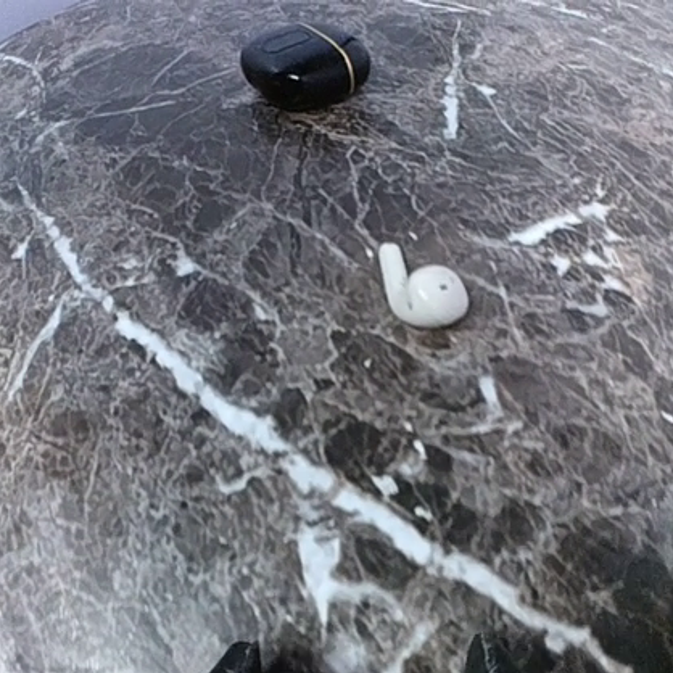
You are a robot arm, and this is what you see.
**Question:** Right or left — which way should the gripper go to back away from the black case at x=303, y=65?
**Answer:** Right.

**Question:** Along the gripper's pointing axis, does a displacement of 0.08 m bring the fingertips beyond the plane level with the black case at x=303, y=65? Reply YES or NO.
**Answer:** NO.

